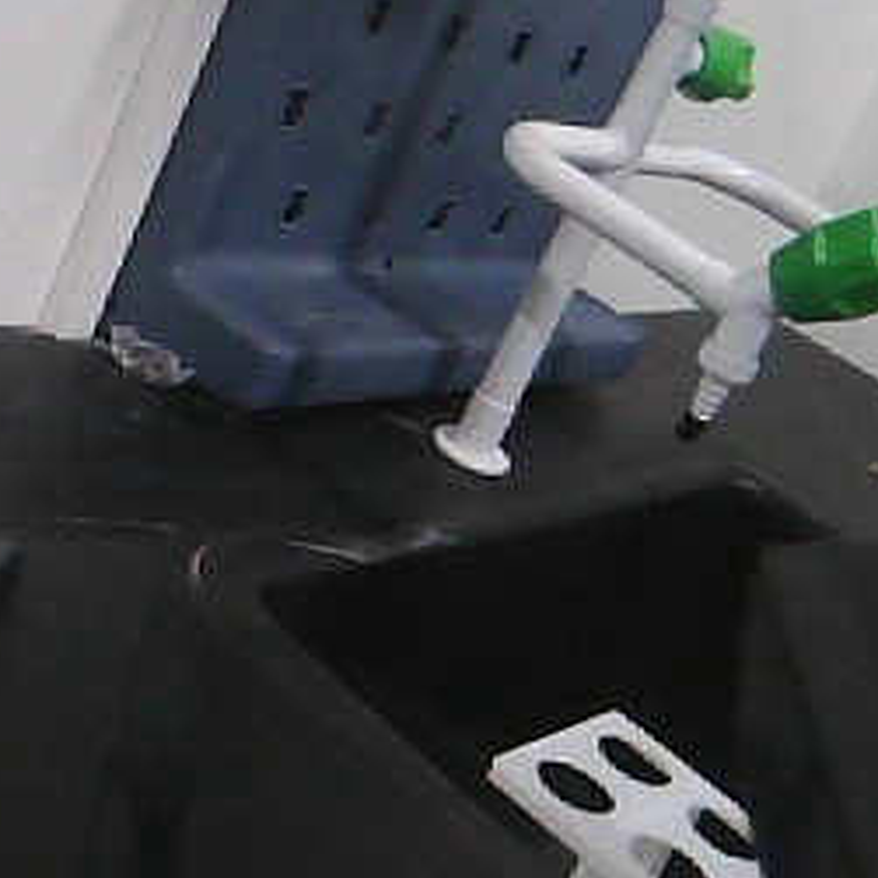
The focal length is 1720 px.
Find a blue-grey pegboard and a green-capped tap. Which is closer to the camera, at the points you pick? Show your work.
Blue-grey pegboard: at (344, 239), depth ~ 95.3 cm
Green-capped tap: at (848, 267), depth ~ 66.9 cm
Depths: 66.9 < 95.3
Closer: green-capped tap
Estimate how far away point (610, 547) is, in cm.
94.9
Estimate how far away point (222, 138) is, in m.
0.84
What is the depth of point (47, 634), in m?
0.10
